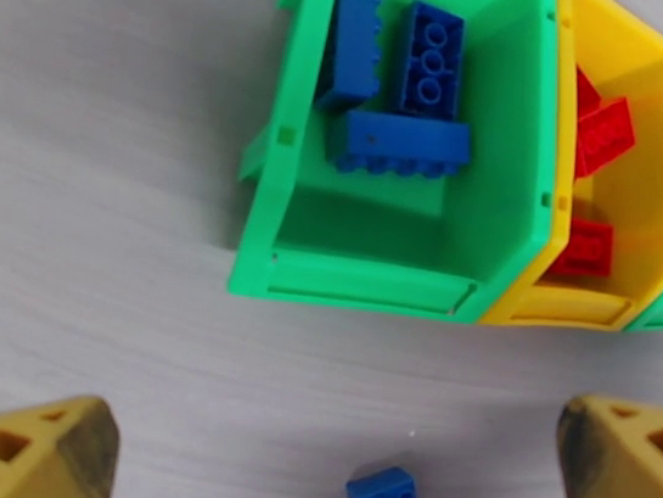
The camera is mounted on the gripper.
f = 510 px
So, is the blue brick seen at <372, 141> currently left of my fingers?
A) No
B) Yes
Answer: A)
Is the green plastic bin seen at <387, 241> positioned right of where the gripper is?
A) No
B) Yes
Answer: B)
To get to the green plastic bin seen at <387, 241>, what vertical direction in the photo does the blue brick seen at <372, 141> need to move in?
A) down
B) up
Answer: A)
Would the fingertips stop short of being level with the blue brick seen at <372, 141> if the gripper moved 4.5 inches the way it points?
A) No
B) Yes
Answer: B)
